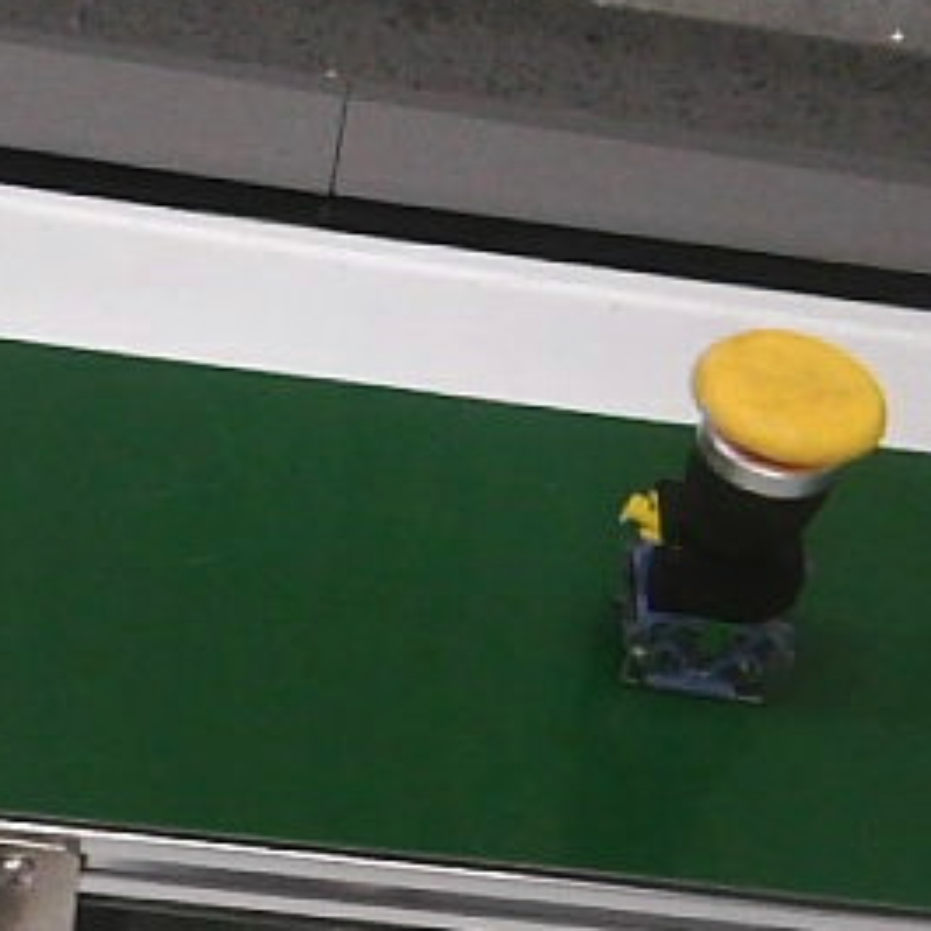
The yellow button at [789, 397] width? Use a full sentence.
The breadth of the yellow button at [789, 397] is about 3.7 cm.

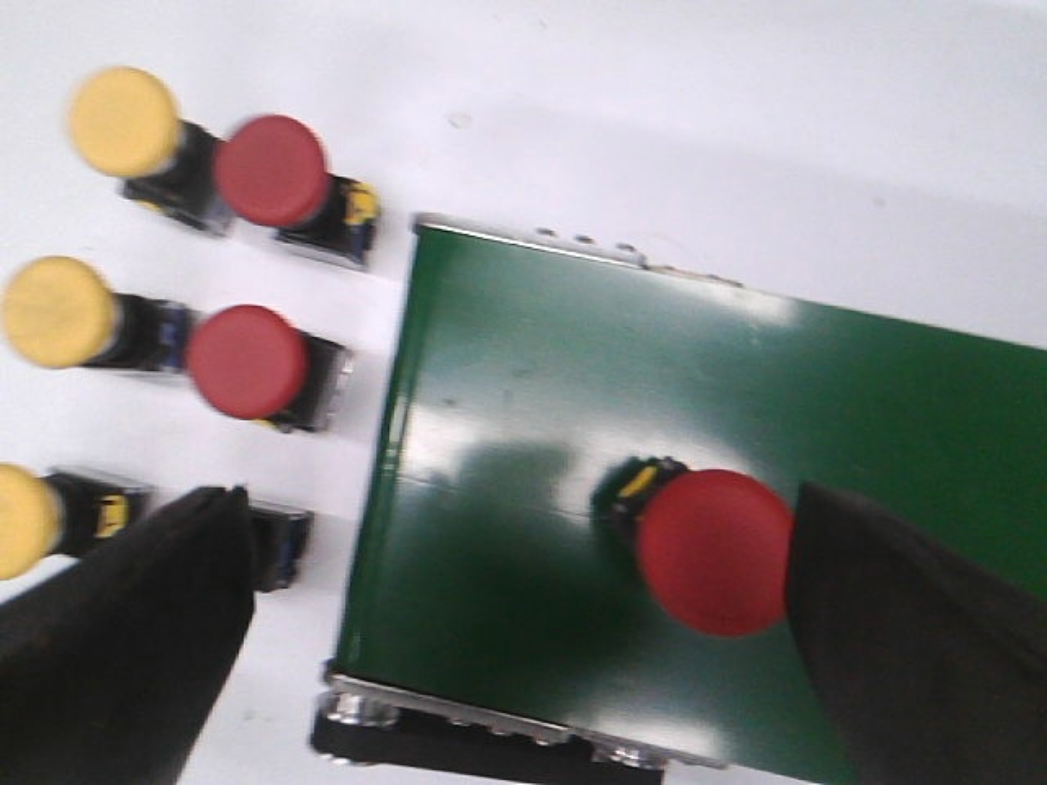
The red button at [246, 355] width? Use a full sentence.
The breadth of the red button at [246, 355] is about 3.7 cm.

